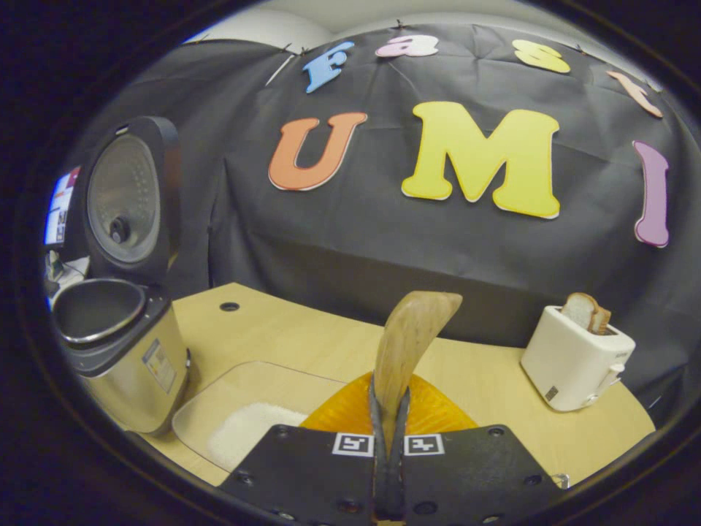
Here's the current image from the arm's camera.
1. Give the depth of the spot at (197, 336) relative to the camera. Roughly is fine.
About 15 inches.
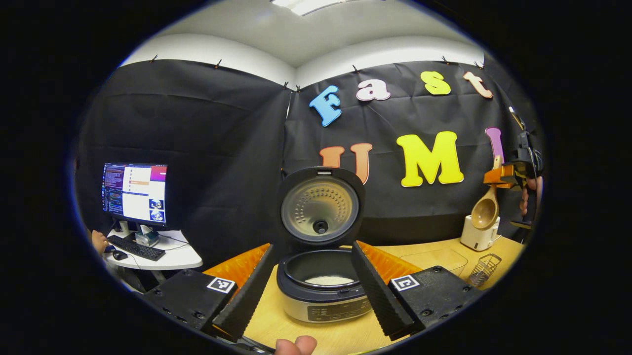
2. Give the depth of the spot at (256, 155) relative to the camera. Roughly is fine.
About 36 inches.
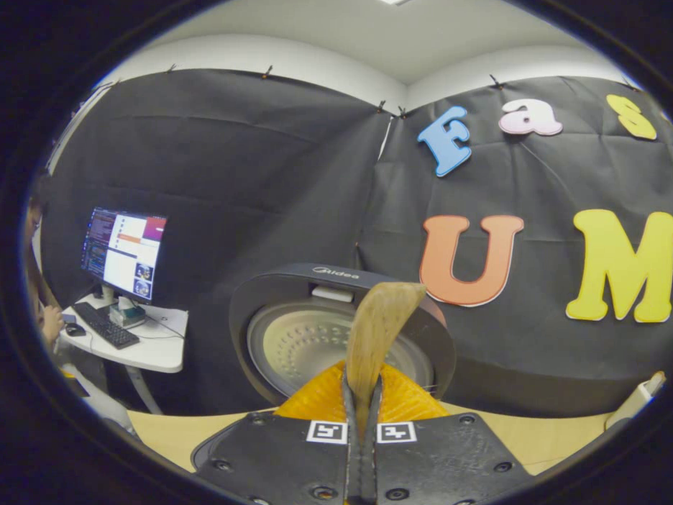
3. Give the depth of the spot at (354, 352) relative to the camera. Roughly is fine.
About 4 inches.
